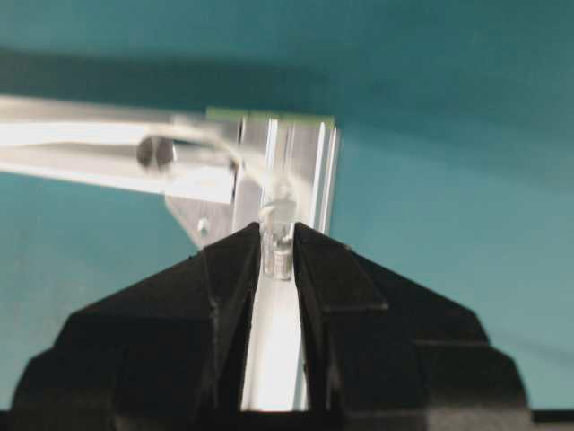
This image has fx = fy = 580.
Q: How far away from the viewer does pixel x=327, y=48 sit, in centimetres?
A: ~22.1 centimetres
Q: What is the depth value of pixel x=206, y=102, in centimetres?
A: ~23.5 centimetres
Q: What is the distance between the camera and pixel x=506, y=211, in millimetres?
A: ~207 millimetres
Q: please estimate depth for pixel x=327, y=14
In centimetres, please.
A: ~22.0 centimetres
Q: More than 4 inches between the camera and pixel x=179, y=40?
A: yep
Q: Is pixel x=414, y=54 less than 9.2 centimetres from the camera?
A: nope
